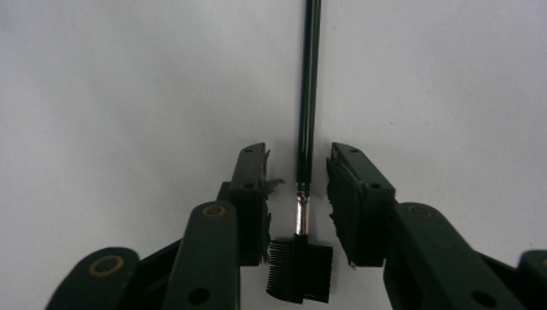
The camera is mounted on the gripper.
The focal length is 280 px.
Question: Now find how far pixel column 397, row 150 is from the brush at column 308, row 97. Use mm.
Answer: Roughly 40 millimetres

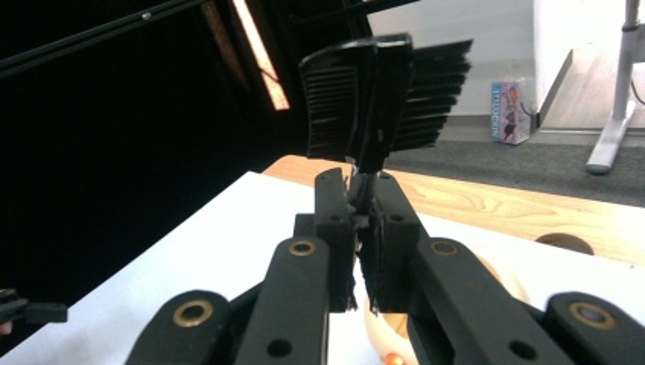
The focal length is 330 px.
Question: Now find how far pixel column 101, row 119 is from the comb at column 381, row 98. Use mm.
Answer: Roughly 1195 millimetres

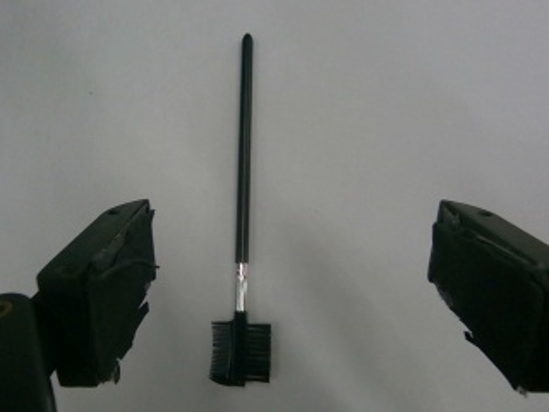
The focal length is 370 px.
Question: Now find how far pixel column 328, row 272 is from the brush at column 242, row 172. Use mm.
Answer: Roughly 59 millimetres

